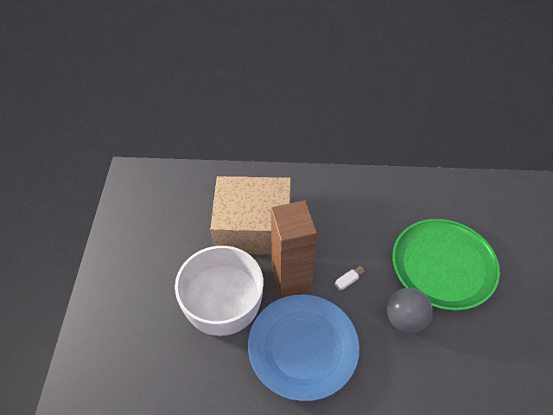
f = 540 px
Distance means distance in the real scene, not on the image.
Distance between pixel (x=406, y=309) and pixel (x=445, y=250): 179 mm
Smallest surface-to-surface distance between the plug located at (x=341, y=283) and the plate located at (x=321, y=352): 36 mm
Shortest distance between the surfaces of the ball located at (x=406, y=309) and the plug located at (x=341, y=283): 67 mm
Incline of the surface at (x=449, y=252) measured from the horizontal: 0°
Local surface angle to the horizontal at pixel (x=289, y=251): 90°
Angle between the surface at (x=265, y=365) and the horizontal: 25°
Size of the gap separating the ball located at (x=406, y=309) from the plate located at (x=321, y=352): 54 mm
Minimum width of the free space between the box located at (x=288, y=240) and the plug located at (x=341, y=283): 40 mm
